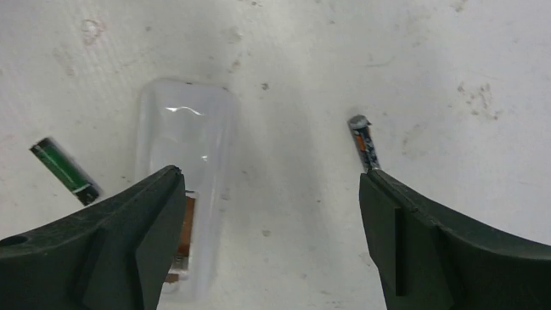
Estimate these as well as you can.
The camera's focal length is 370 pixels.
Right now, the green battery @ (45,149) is one hundred twenty-nine millimetres from the gripper tips.
